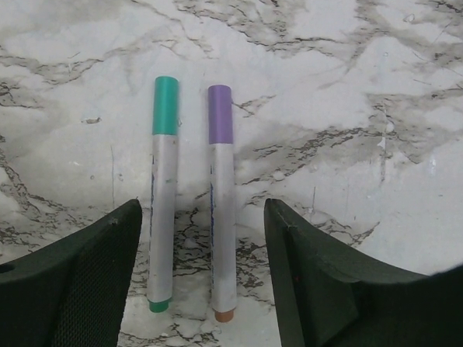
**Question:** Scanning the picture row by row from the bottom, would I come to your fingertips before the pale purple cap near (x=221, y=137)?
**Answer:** Yes.

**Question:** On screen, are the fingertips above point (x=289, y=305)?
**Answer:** Yes.

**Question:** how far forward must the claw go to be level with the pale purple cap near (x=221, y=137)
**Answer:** 4.3 cm along the approach axis.

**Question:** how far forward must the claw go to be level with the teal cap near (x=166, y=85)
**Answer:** 6.5 cm along the approach axis.

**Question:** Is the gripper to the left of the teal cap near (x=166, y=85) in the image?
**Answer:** No

